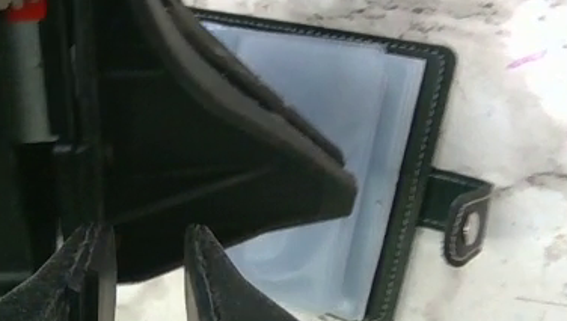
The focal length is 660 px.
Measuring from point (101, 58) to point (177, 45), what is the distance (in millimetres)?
17

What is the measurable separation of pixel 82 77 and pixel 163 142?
34 mm

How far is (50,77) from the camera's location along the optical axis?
12.1 cm

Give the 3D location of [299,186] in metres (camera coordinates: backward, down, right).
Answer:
(-0.183, 0.007, 0.004)

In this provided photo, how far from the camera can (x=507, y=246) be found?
0.233 metres

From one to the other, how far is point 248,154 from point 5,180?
63mm

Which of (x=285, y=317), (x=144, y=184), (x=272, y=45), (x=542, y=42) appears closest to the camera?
(x=285, y=317)

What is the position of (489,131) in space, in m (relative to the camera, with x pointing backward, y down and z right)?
(-0.230, -0.010, 0.067)

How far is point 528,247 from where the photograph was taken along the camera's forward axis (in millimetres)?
231

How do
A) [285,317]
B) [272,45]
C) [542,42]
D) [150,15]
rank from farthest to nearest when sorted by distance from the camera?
[272,45] > [542,42] > [150,15] > [285,317]

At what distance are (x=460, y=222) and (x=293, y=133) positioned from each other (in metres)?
0.073

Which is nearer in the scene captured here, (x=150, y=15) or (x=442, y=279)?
(x=150, y=15)

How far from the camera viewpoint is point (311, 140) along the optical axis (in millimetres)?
196

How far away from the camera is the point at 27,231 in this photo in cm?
13.7

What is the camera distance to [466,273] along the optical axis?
0.782 ft

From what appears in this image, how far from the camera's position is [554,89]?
0.223 m

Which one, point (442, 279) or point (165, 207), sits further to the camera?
point (442, 279)

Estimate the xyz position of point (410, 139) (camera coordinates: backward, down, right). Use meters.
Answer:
(-0.231, -0.007, 0.042)

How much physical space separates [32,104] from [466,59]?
0.505 feet

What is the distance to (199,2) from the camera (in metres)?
0.259

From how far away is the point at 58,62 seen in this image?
0.119 meters

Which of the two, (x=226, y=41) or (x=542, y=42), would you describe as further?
(x=226, y=41)

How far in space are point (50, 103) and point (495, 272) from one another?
16.7 cm
